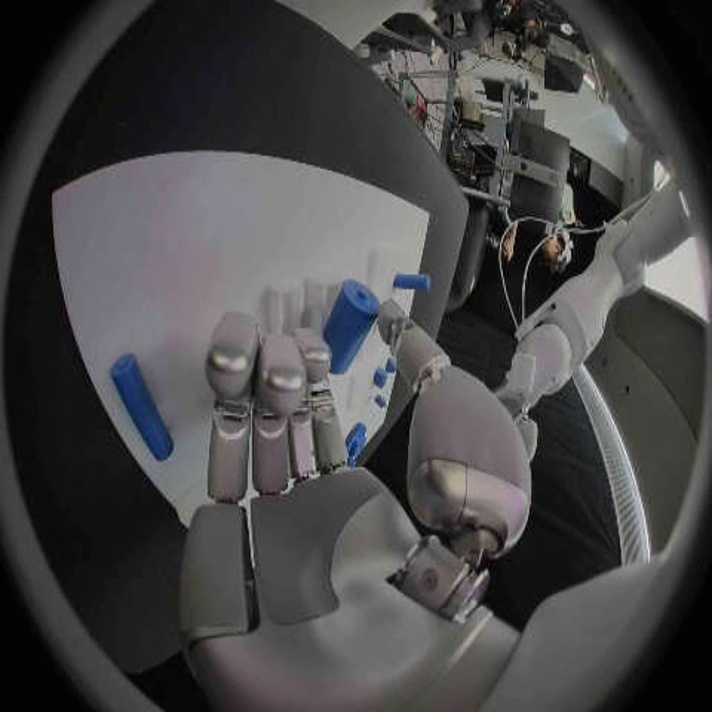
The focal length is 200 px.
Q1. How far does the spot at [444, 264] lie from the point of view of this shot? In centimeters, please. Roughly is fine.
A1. 47 cm

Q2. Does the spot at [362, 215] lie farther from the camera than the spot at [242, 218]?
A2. yes

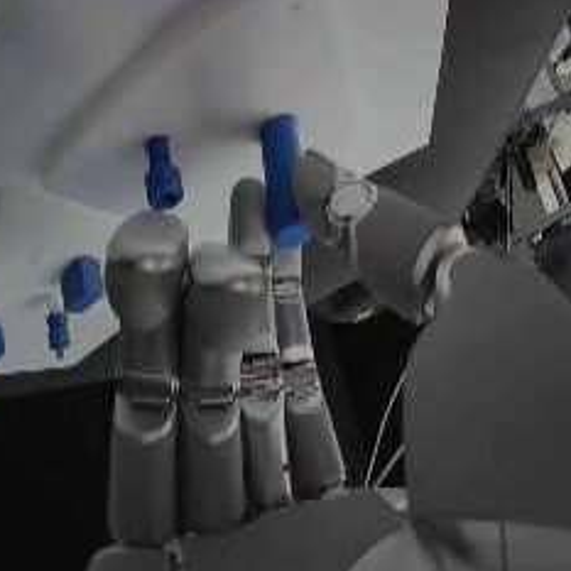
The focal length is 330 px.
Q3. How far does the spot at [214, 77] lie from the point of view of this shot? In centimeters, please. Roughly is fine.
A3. 11 cm

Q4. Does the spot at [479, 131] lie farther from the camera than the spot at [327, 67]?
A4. yes

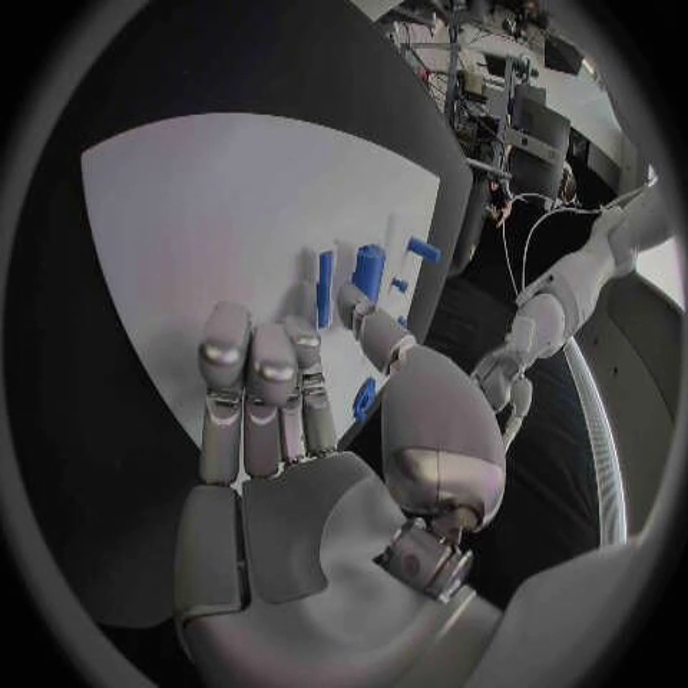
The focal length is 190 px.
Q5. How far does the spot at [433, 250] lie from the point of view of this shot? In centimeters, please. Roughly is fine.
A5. 23 cm

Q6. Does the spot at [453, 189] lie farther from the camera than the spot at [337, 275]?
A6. yes

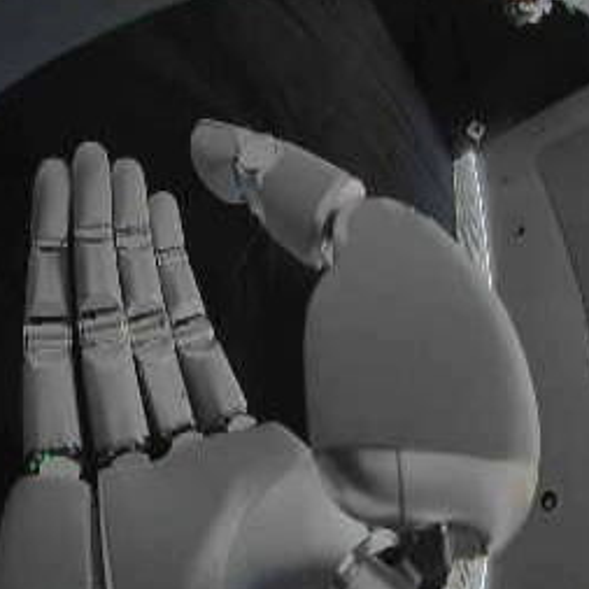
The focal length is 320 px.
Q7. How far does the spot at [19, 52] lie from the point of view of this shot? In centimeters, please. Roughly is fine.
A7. 18 cm

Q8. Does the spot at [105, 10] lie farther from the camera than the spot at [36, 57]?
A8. yes

